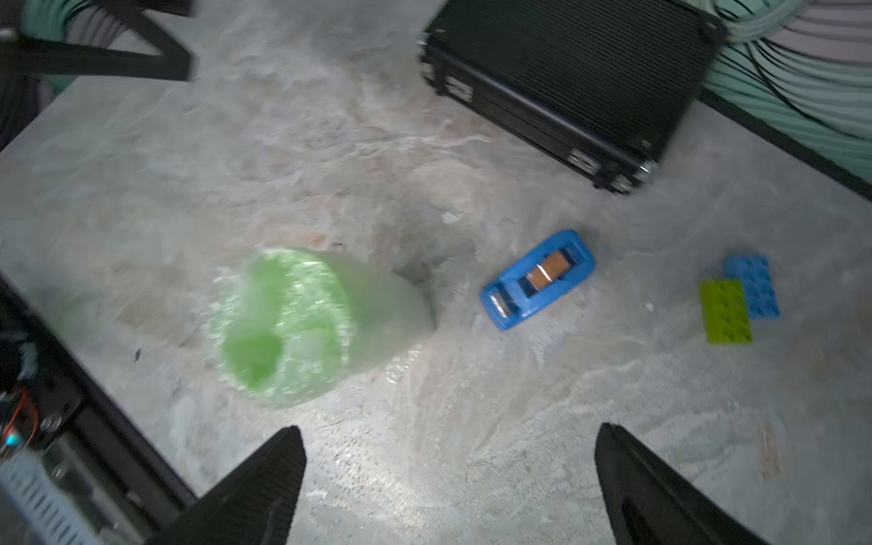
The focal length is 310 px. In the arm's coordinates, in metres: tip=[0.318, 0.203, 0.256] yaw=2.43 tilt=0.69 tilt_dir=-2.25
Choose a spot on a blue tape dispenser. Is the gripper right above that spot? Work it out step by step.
Blue tape dispenser: at (537, 280)
Where the gripper would land: (448, 373)
Offset right in the image ≈ 0.094 m
Offset up in the image ≈ 0.092 m
Image right, in the arm's axes = (cos(yaw), sin(yaw)) = (cos(2.43), sin(2.43)) = (-0.757, 0.653)
Image up, in the arm's axes = (-sin(yaw), cos(yaw)) = (-0.653, -0.757)
Move = offset right × image right + offset up × image up = 0.094 × (-0.757, 0.653) + 0.092 × (-0.653, -0.757) = (-0.131, -0.008) m
Target = tip + move = (0.318, 0.203) + (-0.131, -0.008) = (0.187, 0.195) m
Distance to move = √((-0.131)² + (-0.008)²) = 0.131 m
Lined up (within 0.02 m)? 0.131 ≥ 0.02, so no
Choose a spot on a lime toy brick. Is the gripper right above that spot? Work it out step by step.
Lime toy brick: at (725, 312)
Where the gripper would land: (448, 373)
Offset right in the image ≈ 0.300 m
Offset up in the image ≈ 0.063 m
Image right, in the arm's axes = (cos(yaw), sin(yaw)) = (cos(2.43), sin(2.43)) = (-0.757, 0.653)
Image up, in the arm's axes = (-sin(yaw), cos(yaw)) = (-0.653, -0.757)
Move = offset right × image right + offset up × image up = 0.300 × (-0.757, 0.653) + 0.063 × (-0.653, -0.757) = (-0.268, 0.148) m
Target = tip + move = (0.318, 0.203) + (-0.268, 0.148) = (0.050, 0.351) m
Distance to move = √((-0.268)² + 0.148²) = 0.306 m
Lined up (within 0.02 m)? 0.306 ≥ 0.02, so no
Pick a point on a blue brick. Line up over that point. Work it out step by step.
Blue brick: at (752, 284)
Where the gripper would land: (448, 373)
Offset right in the image ≈ 0.335 m
Offset up in the image ≈ 0.091 m
Image right, in the arm's axes = (cos(yaw), sin(yaw)) = (cos(2.43), sin(2.43)) = (-0.757, 0.653)
Image up, in the arm's axes = (-sin(yaw), cos(yaw)) = (-0.653, -0.757)
Move = offset right × image right + offset up × image up = 0.335 × (-0.757, 0.653) + 0.091 × (-0.653, -0.757) = (-0.313, 0.150) m
Target = tip + move = (0.318, 0.203) + (-0.313, 0.150) = (0.005, 0.353) m
Distance to move = √((-0.313)² + 0.150²) = 0.347 m
Already lined up (within 0.02 m)? 0.347 ≥ 0.02, so no
